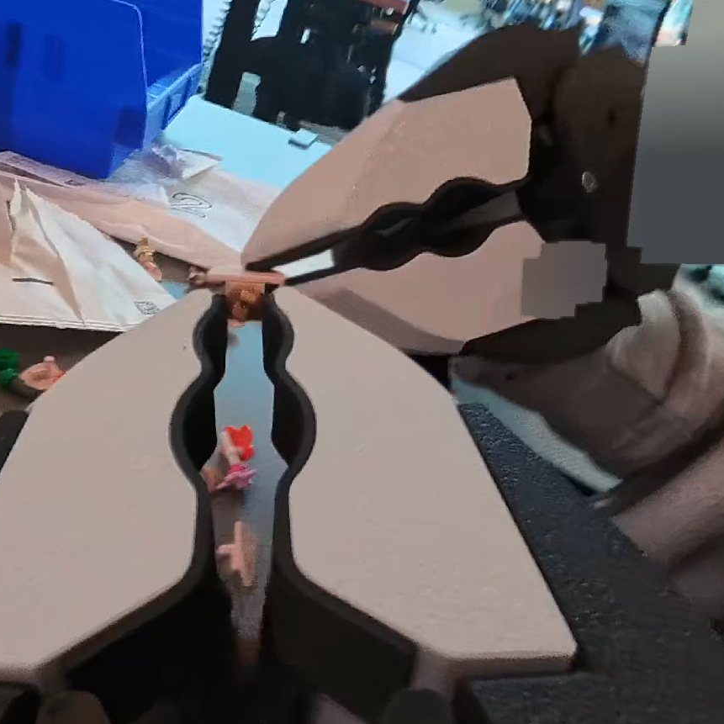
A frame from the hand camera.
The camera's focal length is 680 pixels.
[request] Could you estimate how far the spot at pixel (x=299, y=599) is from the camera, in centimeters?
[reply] 7.1 cm or so.
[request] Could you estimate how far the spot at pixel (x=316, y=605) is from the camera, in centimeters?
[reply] 7.0 cm or so.
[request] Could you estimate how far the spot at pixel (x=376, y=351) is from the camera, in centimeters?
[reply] 10.8 cm or so.
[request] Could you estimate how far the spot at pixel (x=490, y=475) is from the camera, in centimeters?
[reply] 8.8 cm or so.
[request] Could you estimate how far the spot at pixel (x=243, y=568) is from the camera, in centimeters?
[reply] 21.0 cm or so.
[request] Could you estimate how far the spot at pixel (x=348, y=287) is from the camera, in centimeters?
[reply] 14.9 cm or so.
